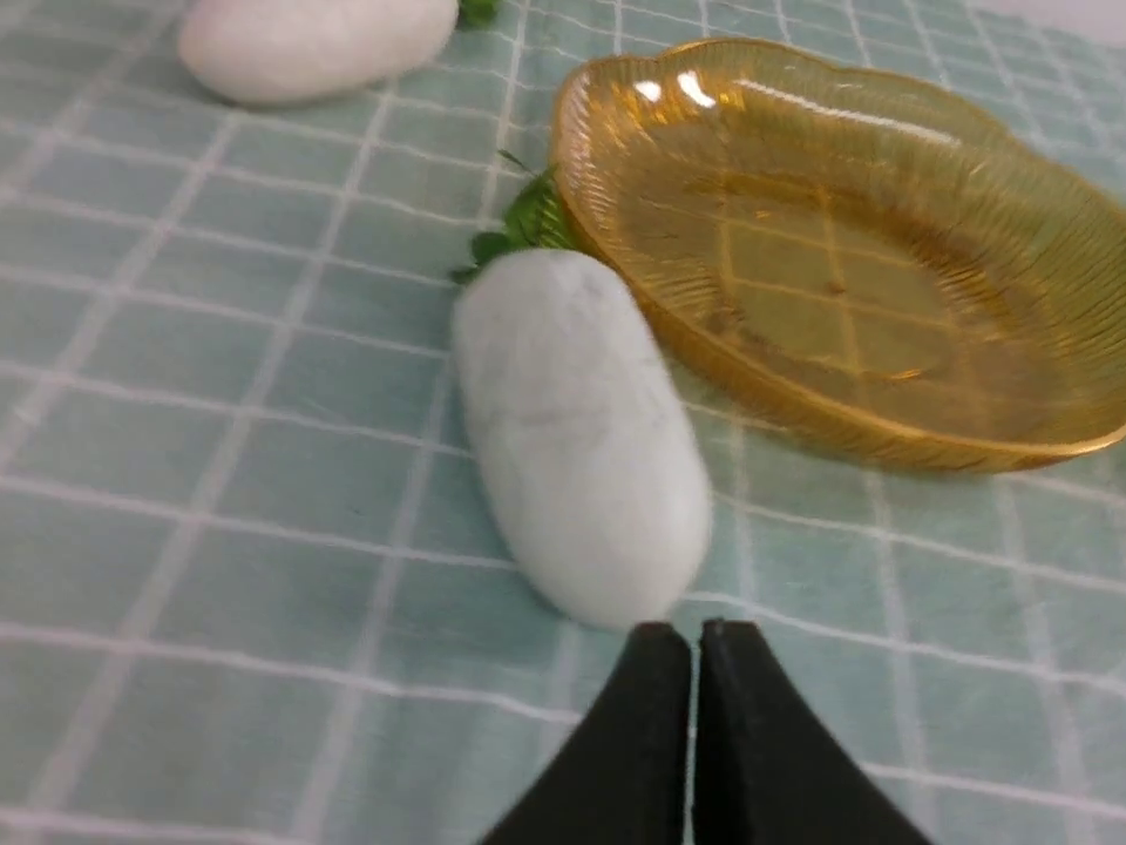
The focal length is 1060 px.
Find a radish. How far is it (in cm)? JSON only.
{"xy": [575, 418], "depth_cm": 25.2}
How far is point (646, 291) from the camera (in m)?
0.312
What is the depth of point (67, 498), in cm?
24.7
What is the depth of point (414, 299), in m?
0.338
